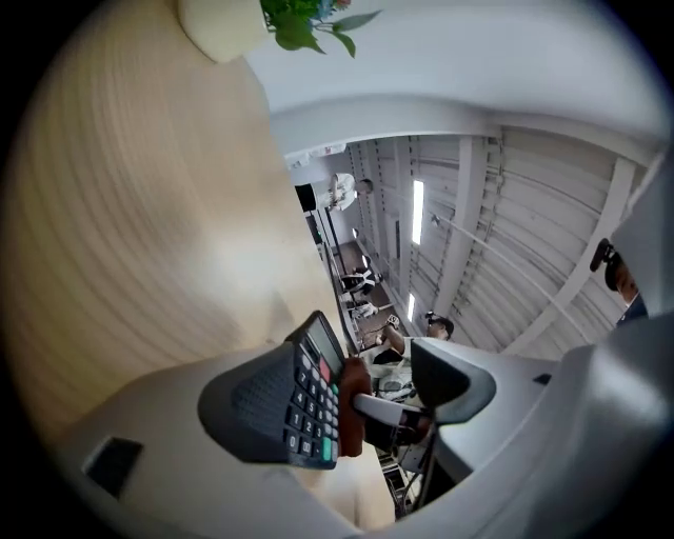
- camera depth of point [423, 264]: 3782mm.
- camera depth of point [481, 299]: 2328mm.
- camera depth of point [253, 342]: 110mm.
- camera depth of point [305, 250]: 491mm.
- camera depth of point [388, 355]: 1070mm.
